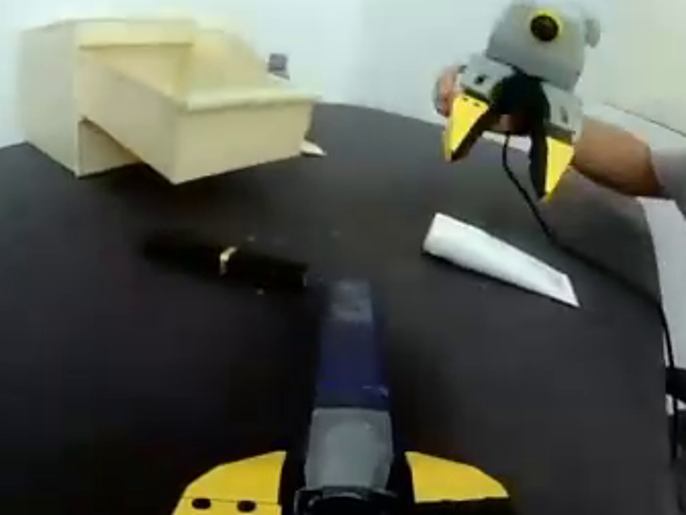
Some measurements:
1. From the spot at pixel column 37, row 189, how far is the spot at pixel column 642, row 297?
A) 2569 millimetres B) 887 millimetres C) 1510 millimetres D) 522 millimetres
D) 522 millimetres
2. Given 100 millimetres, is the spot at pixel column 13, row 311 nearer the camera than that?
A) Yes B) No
B) No
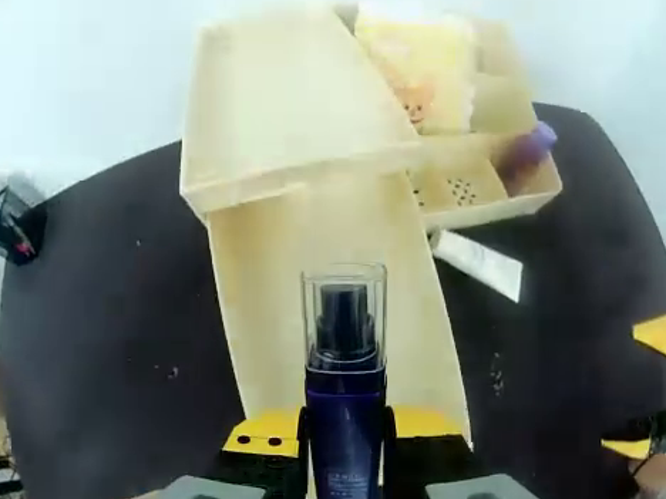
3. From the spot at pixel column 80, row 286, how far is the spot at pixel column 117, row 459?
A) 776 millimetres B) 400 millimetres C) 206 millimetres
C) 206 millimetres
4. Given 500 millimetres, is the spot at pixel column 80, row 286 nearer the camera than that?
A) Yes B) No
A) Yes
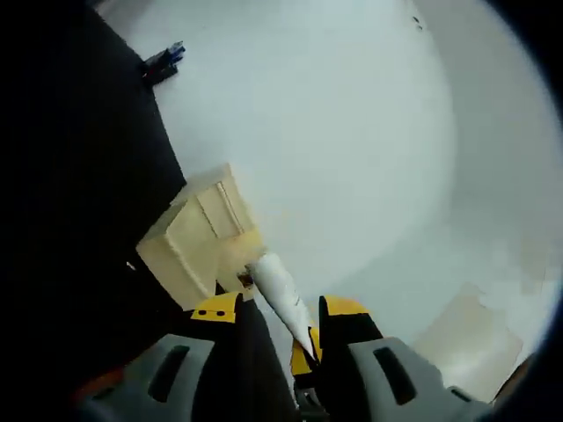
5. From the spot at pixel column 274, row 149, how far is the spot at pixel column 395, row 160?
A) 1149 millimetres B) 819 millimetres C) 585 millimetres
C) 585 millimetres
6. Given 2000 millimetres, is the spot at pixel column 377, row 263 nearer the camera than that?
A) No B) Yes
B) Yes
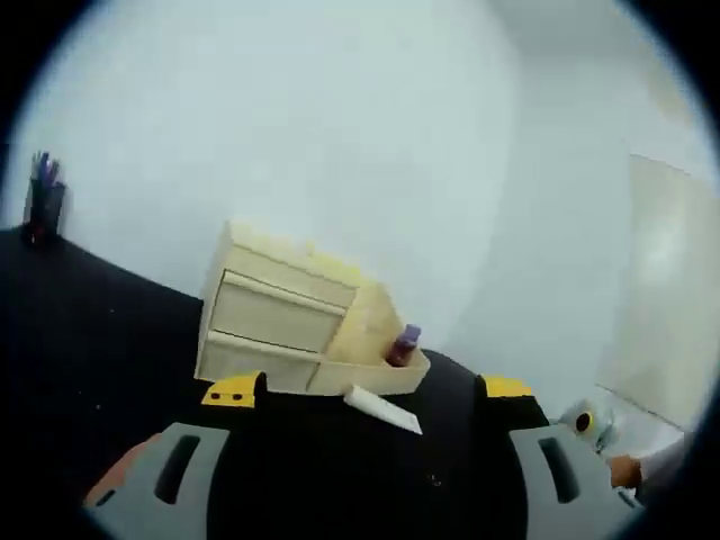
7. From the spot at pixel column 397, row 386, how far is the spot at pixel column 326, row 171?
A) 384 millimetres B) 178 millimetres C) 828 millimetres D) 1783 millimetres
A) 384 millimetres
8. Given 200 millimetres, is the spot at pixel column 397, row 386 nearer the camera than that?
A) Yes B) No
B) No
